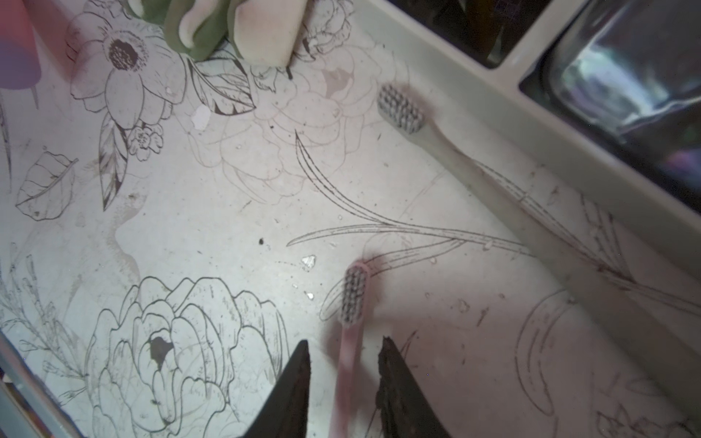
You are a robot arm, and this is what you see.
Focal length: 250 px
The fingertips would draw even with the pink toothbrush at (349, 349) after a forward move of 0.5 cm.
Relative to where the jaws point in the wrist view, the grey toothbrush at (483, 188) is 5.5 cm up.
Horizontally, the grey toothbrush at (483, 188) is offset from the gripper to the right.
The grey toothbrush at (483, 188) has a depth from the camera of 9.2 cm.
